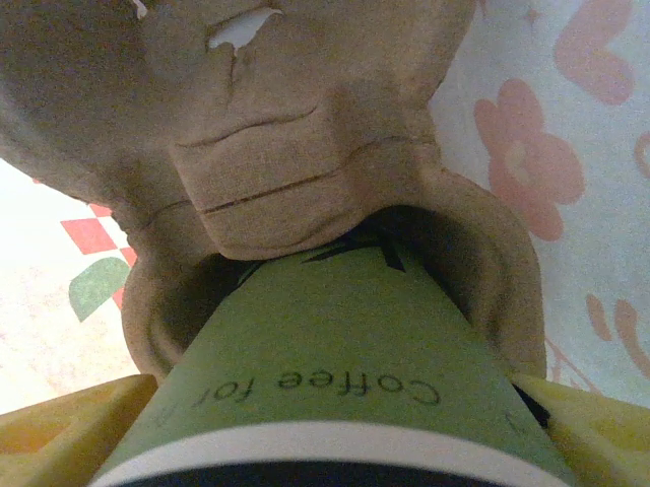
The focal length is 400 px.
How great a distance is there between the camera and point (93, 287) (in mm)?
147

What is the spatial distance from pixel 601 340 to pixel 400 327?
0.13 metres

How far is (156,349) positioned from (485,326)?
8.8cm

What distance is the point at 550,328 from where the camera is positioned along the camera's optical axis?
14.9 centimetres

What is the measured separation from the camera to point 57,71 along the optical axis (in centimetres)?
8.9

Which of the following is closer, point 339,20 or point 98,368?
point 339,20

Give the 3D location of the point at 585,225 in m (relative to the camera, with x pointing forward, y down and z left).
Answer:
(0.130, -0.006, -0.087)

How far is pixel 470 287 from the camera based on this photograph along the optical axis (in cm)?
10.3

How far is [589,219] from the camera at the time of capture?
0.13m

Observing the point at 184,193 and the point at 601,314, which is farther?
the point at 601,314

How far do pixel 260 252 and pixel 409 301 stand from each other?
3.6cm

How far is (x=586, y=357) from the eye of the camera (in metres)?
0.16

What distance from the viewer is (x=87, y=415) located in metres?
0.07

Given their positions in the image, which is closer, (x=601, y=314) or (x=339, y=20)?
(x=339, y=20)

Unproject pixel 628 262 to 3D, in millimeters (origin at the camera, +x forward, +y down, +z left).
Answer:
(136, 6, -106)

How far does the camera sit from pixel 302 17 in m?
0.10

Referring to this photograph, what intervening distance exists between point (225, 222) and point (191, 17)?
0.192 feet

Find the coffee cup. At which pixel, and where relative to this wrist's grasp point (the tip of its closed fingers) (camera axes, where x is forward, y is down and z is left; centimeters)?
[335, 355], offset (-3.3, -1.9, -0.1)
